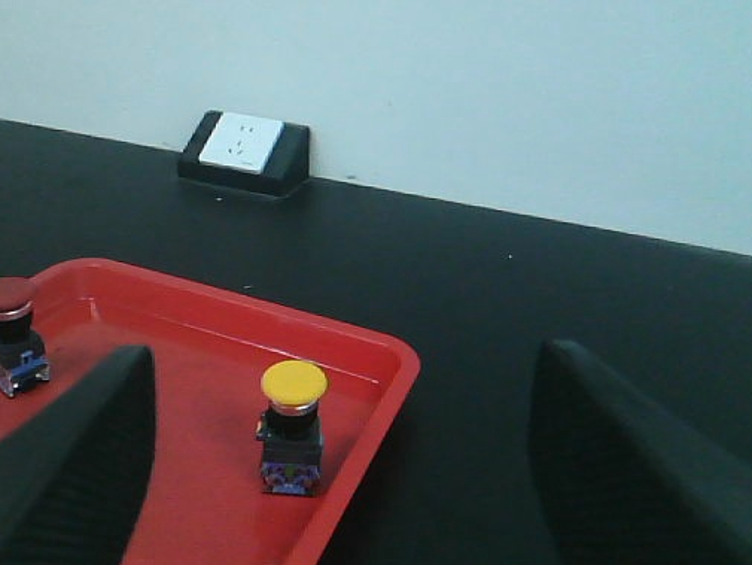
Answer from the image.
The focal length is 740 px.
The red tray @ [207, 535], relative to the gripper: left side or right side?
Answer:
The answer is left.
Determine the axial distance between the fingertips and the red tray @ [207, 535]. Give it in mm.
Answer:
225 millimeters forward.
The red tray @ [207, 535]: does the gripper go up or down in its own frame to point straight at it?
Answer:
It's down.
